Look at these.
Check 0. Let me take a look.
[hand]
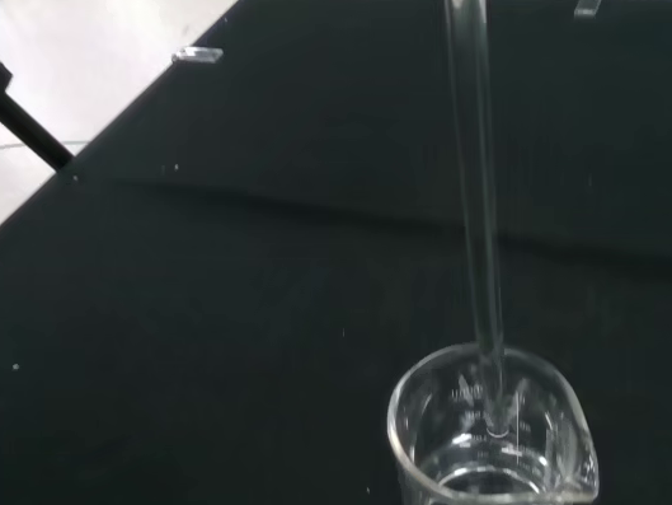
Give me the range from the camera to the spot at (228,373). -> Its depth is about 43.5 cm.
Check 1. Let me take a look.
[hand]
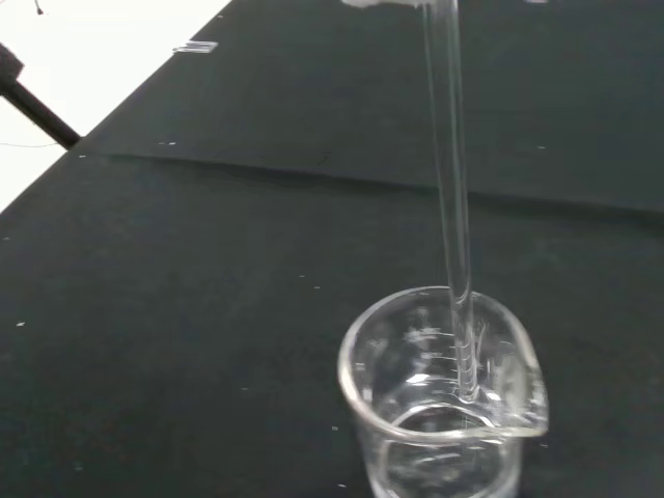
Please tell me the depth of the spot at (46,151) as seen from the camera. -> That's 192.0 cm.
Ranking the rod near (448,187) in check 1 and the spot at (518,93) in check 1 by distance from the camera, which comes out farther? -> The spot at (518,93) in check 1 sits farther back.
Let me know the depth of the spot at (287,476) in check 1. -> Approximately 31.1 cm.
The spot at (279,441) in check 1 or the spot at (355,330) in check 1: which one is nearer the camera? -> Pretty sure it's the spot at (355,330) in check 1.
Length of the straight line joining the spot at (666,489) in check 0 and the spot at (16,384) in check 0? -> approx 34.7 cm
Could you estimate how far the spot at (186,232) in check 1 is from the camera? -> Its depth is about 45.6 cm.
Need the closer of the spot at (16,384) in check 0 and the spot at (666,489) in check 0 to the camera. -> I'd say the spot at (666,489) in check 0.
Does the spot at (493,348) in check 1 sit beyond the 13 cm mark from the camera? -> Yes
